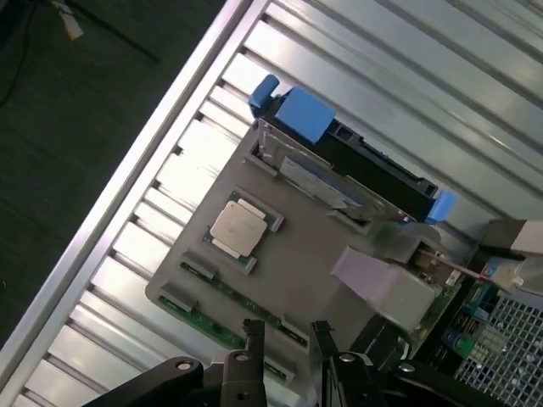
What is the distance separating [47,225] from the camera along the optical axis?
1133mm

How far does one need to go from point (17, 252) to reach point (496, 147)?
4.497 ft

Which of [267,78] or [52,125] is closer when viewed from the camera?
[267,78]

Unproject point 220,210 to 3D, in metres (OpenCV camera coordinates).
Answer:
(-0.048, 0.003, 0.320)

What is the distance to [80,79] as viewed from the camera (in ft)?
3.76

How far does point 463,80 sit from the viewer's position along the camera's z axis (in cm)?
33.7

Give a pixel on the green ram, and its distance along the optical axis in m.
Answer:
(212, 321), 0.315 m

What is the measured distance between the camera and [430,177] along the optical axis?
1.104ft

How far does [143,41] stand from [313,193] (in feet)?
3.73

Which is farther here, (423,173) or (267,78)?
(423,173)

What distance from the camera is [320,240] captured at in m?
0.32

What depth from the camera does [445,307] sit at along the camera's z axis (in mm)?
245

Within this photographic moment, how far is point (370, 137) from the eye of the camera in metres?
0.34

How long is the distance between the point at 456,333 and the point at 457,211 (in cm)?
11.7

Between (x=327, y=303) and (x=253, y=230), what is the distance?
101mm

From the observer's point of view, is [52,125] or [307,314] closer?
[307,314]

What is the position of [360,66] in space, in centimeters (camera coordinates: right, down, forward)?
(9.0, -14.2, 33.5)

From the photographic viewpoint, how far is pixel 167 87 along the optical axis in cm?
114.7
